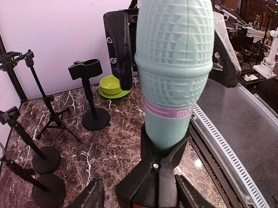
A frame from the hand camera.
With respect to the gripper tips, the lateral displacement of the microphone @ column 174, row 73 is 1.7 cm to the right.
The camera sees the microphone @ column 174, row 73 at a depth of 7.4 cm.
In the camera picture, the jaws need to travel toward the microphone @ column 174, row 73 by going up.
